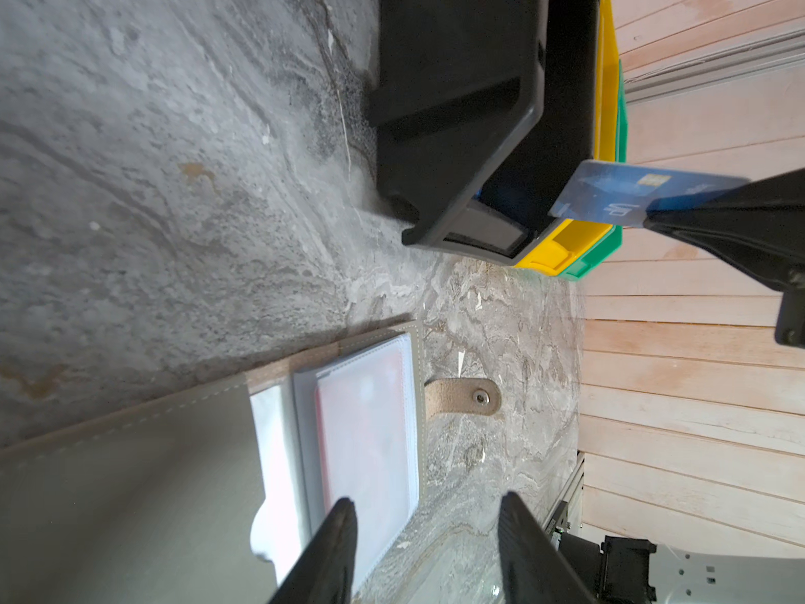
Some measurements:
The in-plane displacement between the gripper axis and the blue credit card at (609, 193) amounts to 0.083 meters right and 0.065 meters up.
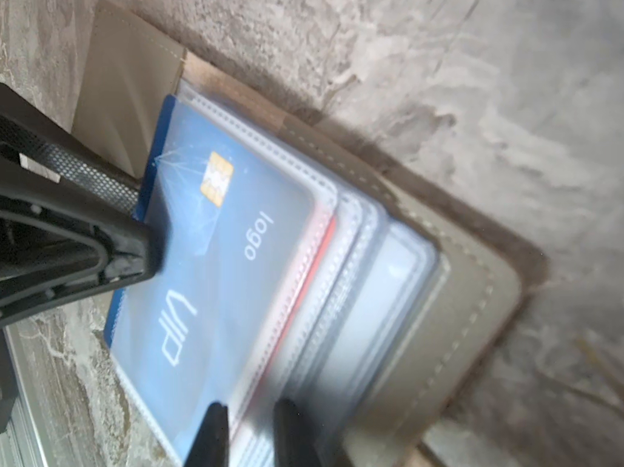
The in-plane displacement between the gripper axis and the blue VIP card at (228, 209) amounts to 0.005 meters left and 0.039 meters up.
